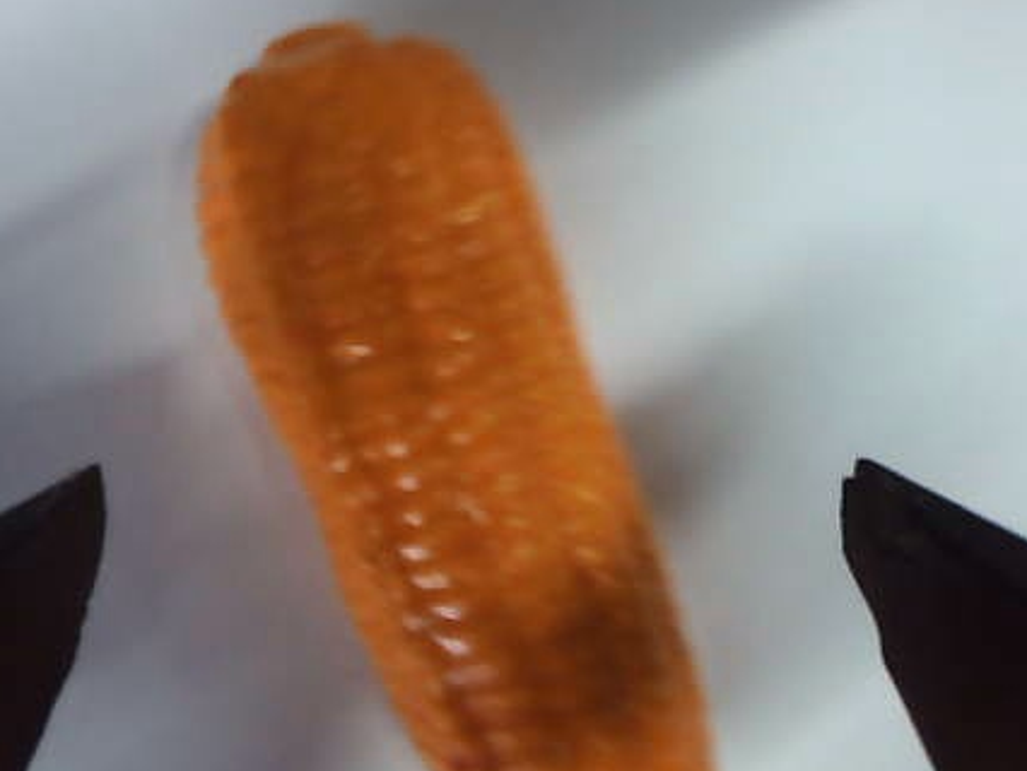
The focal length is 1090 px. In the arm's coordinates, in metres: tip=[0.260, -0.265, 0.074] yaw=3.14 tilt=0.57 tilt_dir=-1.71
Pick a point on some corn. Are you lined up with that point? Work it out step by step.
Corn: at (389, 285)
Where the gripper would land: (477, 502)
Error right in the picture ≈ -0.011 m
Error up in the picture ≈ 0.027 m
Picture right, in the arm's axes = (cos(yaw), sin(yaw)) = (cos(3.14), sin(3.14)) = (-1.000, 0.002)
Picture up, in the arm's axes = (-sin(yaw), cos(yaw)) = (-0.002, -1.000)
Move = error right × picture right + error up × picture up = -0.011 × (-1.000, 0.002) + 0.027 × (-0.002, -1.000) = (0.011, -0.027) m
Target = tip + move = (0.260, -0.265) + (0.011, -0.027) = (0.271, -0.292) m
Distance to move = √(0.011² + (-0.027)²) = 0.029 m
Lined up (within 0.02 m)? 0.029 ≥ 0.02, so no
